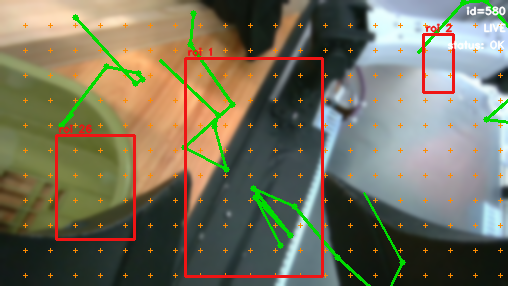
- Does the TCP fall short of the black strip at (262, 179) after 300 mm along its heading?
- No
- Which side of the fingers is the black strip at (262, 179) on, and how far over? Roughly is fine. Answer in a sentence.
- Centering the tool tip on the black strip at (262, 179) calls for a sideways translation of 6 mm to the right.
